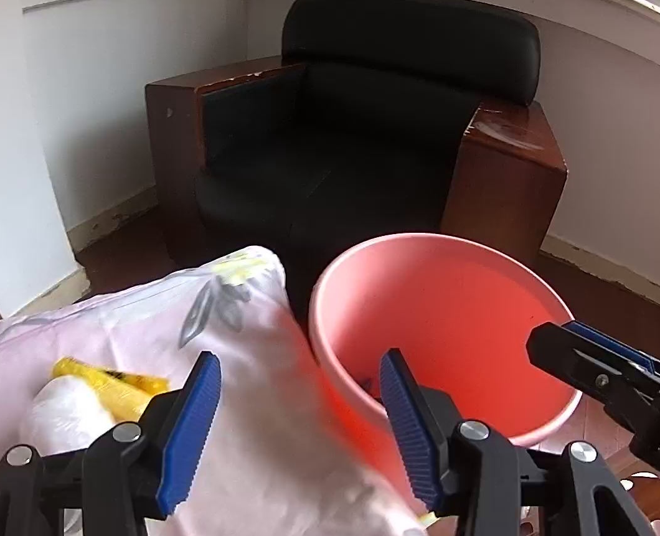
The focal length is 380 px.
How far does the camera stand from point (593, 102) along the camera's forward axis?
3.029 feet

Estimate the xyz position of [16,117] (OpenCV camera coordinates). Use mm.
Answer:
(-686, -335, 586)

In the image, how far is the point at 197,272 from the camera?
1.037 feet

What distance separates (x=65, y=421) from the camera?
16.8cm

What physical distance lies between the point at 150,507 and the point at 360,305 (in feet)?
1.009

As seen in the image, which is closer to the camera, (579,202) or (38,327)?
(38,327)

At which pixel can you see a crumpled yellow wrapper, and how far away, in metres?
(112, 383), 0.215 metres

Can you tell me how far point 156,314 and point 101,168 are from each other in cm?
108.7

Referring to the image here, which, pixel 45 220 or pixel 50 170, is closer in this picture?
pixel 45 220

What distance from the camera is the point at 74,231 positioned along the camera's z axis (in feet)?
3.480

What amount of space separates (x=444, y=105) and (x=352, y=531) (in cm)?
100.9

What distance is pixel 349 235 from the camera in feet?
2.295

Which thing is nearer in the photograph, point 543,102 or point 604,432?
point 604,432

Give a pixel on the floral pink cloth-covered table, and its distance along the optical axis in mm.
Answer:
[280, 518], 185 mm

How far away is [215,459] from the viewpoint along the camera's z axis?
211mm

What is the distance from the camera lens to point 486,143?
0.532 meters

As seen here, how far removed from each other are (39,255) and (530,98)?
137.5 cm

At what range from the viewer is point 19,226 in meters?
0.699

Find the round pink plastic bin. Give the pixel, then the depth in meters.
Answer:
(461, 288), 0.370 meters

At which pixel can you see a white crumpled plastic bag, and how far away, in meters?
(66, 413), 0.171 meters

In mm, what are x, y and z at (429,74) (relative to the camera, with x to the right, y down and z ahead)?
(291, -547, 969)
